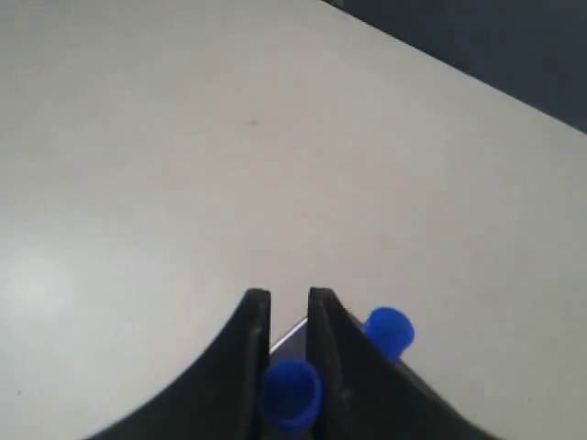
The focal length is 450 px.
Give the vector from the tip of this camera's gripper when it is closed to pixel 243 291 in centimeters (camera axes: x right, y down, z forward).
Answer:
(-2.7, 2.0, 13.7)

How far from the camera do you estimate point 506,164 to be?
0.340 metres

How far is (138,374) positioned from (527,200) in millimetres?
270

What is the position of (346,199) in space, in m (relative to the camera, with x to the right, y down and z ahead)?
(0.037, -0.001, 0.308)

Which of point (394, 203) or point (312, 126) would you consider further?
point (312, 126)

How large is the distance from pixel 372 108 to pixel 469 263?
158 mm

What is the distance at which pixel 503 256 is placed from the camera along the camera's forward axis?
0.928 ft

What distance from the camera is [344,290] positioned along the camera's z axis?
0.854ft

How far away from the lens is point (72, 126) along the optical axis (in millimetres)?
345

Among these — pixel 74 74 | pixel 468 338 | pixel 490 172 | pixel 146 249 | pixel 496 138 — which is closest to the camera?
pixel 468 338

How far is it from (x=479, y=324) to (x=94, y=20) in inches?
17.20

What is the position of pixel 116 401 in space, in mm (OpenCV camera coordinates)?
(-82, 95, 214)

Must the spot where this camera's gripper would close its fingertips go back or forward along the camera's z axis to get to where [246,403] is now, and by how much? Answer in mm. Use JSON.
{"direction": "back", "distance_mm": 52}

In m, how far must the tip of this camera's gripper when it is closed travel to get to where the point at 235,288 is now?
0.142

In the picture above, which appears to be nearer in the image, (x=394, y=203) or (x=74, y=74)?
(x=394, y=203)

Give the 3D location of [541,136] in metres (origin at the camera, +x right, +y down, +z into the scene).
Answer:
(0.199, -0.052, 0.365)

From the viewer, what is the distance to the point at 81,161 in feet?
1.050

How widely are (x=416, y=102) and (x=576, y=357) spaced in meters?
0.227

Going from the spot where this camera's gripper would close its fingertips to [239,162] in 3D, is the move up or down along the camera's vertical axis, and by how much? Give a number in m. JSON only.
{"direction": "up", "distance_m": 0.059}

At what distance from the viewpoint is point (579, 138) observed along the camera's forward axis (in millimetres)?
365

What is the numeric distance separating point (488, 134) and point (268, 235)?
203 millimetres

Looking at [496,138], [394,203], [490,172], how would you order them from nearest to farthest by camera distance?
[394,203]
[490,172]
[496,138]

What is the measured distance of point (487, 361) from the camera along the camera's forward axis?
0.237m

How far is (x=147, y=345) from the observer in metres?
0.233

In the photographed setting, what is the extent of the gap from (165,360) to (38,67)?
0.985 ft

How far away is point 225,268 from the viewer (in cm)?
26.7

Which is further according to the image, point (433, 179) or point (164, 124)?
point (164, 124)
